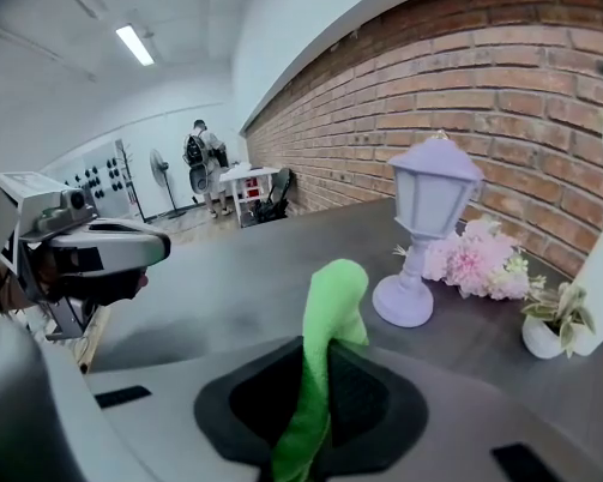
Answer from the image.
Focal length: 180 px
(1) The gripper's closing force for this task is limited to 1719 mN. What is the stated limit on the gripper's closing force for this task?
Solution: The gripper's closing force is limited to 1719 mN.
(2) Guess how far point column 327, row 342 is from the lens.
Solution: I'd say 9.5 cm.
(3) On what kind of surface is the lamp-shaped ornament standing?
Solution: A dark grey tabletop
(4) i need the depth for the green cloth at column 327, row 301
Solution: Maybe 10.5 cm.
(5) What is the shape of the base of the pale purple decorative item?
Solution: The base of the pale purple decorative item is round.
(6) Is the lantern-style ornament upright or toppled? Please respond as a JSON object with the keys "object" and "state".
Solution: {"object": "lantern-style ornament", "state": "upright"}
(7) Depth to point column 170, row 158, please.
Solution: It's 320.8 cm away.
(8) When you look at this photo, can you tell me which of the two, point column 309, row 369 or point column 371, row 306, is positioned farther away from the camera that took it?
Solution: My answer is point column 371, row 306.
